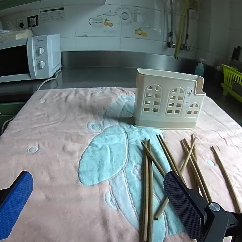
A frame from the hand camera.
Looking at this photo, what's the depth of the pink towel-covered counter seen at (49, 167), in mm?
about 278mm
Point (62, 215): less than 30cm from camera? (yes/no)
yes
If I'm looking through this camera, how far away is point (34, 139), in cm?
about 34.2cm
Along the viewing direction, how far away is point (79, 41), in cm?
about 103.4cm
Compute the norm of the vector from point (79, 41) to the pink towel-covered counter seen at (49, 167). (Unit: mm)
about 1012mm
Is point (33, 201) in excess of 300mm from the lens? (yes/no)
no
